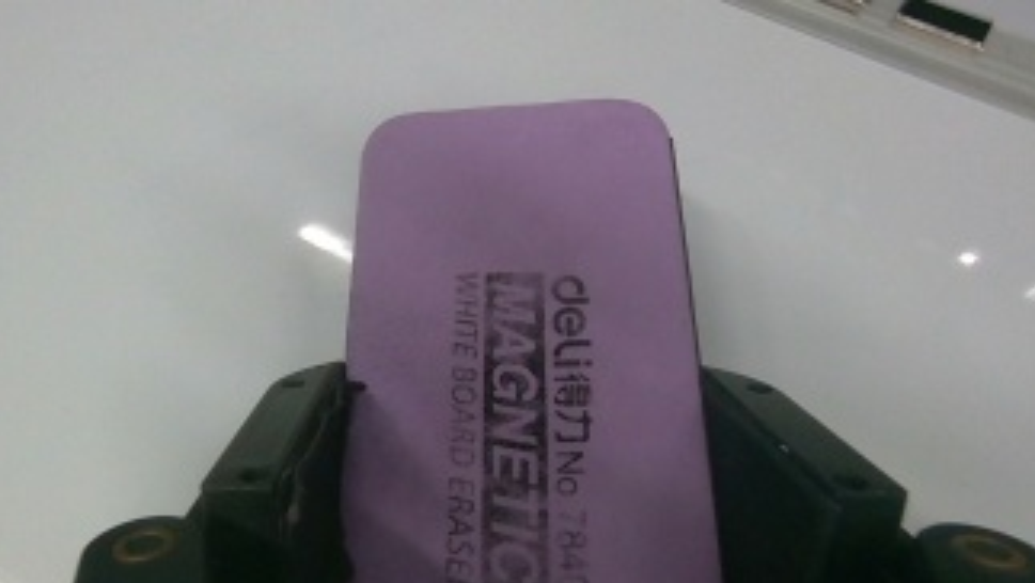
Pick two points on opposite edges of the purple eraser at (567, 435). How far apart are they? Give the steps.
Physical span: about 4.2 cm
Edge pixels: (350, 435), (703, 435)
Span in pixels = 703 - 350 = 353 px
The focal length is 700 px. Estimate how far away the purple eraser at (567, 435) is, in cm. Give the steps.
Distance from the camera = focal length * physical span / span in pixels = 700 * 4.2 / 353 = 8.3 cm
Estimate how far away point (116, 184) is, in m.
0.151
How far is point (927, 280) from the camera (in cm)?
13.0
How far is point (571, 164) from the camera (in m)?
0.095
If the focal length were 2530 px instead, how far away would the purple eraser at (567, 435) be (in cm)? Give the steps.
Distance from the camera = focal length * physical span / span in pixels = 2530 * 4.2 / 353 = 30.1 cm
